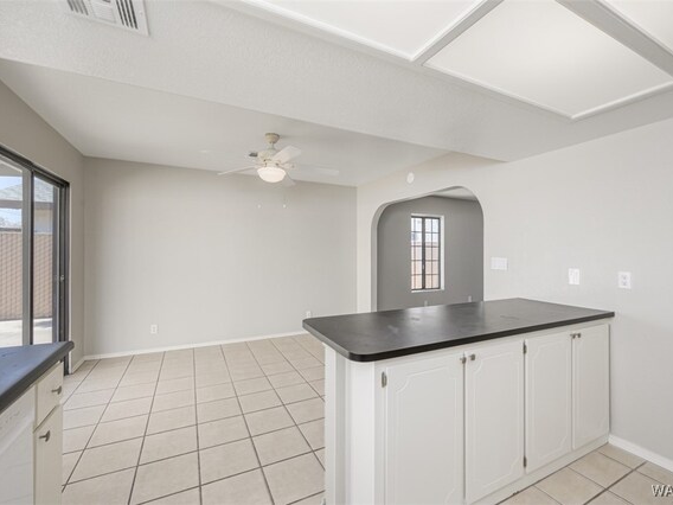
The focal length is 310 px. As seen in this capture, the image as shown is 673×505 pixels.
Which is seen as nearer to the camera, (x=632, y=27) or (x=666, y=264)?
(x=632, y=27)

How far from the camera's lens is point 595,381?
2.13 m

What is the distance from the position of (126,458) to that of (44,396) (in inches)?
45.8

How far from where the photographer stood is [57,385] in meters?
1.38

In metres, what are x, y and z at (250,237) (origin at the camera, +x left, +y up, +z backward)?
(1.31, 0.23, -4.71)

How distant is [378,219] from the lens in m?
5.39

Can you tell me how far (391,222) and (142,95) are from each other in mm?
4459

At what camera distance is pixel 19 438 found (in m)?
1.05

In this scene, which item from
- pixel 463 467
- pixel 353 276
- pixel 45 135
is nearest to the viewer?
pixel 463 467

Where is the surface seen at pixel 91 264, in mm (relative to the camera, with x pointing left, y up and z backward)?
(3068, -153, -3894)

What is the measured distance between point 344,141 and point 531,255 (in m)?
2.12

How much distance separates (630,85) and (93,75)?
9.05 ft

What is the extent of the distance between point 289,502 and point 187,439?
101 cm

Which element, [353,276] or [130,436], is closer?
[130,436]

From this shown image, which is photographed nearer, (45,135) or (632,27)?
(632,27)

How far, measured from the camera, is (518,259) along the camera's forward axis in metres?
2.89

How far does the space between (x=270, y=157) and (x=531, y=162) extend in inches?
94.7

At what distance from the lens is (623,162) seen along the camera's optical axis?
2.19 metres

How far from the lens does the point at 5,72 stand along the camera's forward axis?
6.65ft

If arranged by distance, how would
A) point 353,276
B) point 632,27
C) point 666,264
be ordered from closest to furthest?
point 632,27 < point 666,264 < point 353,276

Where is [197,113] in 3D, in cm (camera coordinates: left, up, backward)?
(116, 116, -258)

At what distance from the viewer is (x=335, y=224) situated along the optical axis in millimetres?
5359

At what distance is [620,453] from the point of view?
2.11 m
